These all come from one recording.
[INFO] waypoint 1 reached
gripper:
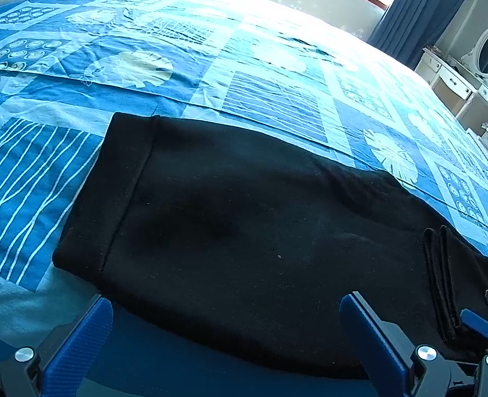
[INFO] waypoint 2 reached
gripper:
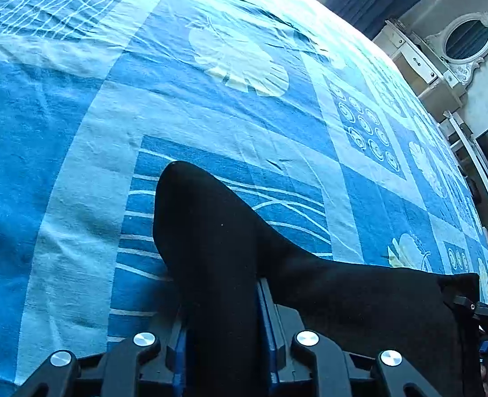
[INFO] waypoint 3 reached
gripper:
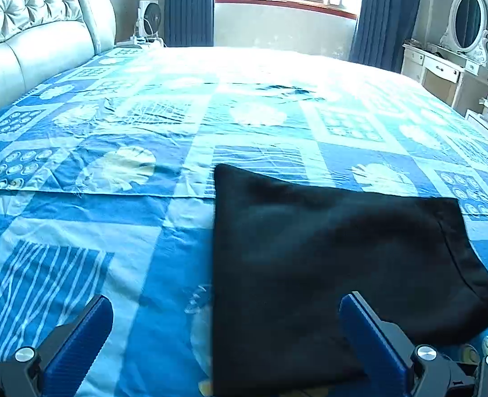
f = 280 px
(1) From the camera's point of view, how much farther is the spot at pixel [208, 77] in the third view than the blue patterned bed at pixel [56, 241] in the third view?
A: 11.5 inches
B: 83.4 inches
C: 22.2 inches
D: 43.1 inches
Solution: C
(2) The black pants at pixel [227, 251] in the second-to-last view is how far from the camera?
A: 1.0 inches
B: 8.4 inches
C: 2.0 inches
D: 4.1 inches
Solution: D
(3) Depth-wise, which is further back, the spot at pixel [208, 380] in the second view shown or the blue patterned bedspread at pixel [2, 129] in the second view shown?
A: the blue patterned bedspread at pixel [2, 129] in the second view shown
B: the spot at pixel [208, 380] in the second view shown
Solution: A
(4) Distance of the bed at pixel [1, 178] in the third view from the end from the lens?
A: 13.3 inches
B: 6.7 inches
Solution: B
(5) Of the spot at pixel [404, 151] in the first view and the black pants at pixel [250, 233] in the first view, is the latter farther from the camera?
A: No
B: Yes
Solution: A
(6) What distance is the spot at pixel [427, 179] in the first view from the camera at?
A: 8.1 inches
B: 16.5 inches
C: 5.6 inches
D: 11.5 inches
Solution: B
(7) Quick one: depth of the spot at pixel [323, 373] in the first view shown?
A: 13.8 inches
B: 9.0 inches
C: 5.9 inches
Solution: C
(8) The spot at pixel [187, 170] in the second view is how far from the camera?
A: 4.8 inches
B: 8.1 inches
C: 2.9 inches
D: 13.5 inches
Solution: A
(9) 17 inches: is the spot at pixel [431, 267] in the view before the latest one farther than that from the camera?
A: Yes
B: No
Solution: B
